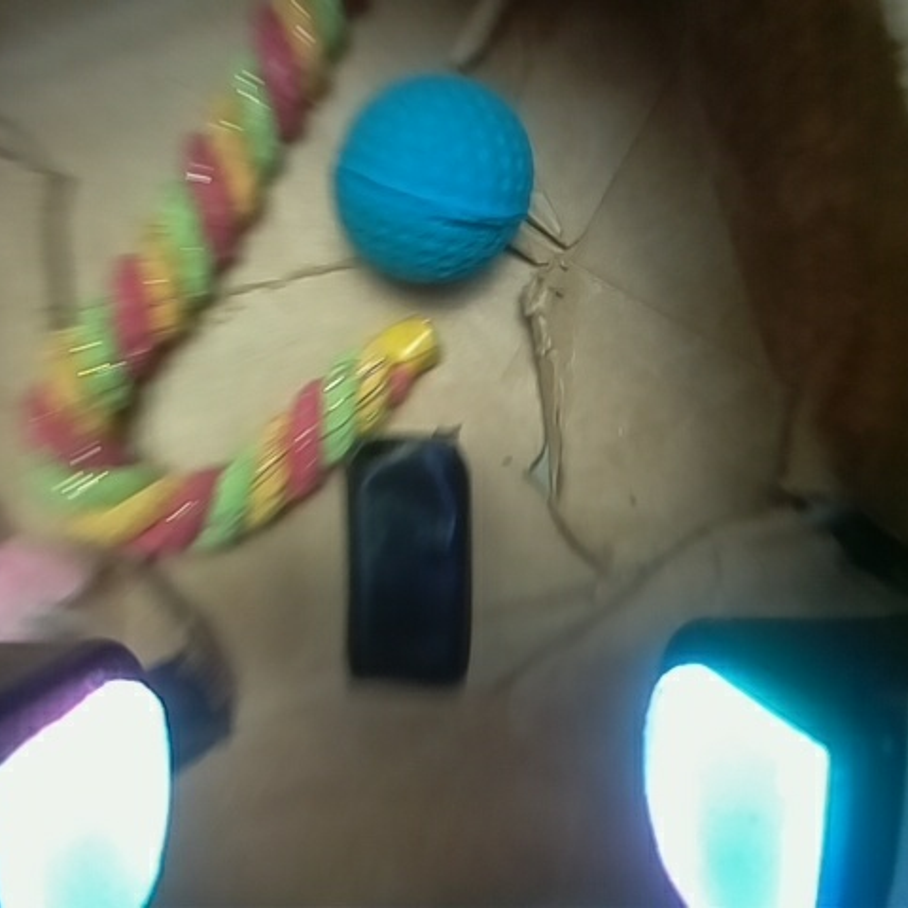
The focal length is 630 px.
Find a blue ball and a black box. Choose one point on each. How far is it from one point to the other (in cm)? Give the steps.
Blue ball: at (434, 178), depth ≈ 11.3 cm
Black box: at (411, 560), depth ≈ 11.4 cm
Difference in the image plane ≈ 7.0 cm
Depth difference = 11.4 - 11.3 = 0.1 cm
Distance = √(difference in the image plane² + depth difference²) = √(7.0² + 0.1²) = 7.0 cm
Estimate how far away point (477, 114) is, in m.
0.11
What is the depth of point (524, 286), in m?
0.14
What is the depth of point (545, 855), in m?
0.16
